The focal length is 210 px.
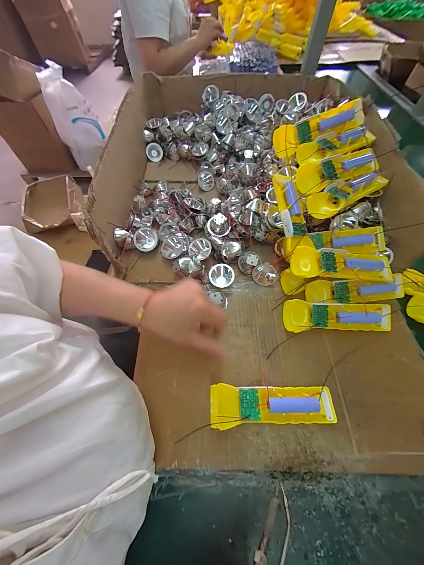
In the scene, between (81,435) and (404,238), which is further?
(404,238)

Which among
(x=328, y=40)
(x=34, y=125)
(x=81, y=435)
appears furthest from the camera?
(x=34, y=125)

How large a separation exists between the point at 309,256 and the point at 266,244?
0.11 meters

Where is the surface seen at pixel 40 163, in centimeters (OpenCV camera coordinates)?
(-108.1, -74.9, 130.6)

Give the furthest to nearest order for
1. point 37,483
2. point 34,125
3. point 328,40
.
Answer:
point 34,125 → point 328,40 → point 37,483

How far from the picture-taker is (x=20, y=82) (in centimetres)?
92.2

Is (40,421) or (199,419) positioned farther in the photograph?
(199,419)

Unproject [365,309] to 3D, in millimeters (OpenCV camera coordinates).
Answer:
(233, 41, 315)

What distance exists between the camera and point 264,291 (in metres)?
0.38

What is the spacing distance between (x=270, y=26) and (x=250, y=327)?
119.0 centimetres

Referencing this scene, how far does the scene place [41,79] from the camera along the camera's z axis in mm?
930

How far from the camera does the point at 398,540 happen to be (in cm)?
21.8

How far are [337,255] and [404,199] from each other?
139 millimetres

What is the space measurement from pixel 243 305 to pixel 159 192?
11.84 inches

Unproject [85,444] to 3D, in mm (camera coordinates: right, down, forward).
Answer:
(-105, 134, 171)

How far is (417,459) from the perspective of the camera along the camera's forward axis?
0.24 metres

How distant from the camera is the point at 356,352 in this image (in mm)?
310

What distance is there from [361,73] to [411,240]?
3.068ft

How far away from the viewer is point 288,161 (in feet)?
1.32

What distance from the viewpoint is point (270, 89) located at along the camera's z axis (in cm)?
52.9

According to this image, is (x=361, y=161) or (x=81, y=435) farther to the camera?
(x=361, y=161)

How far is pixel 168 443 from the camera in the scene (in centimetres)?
27.1

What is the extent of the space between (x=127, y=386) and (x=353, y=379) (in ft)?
1.01
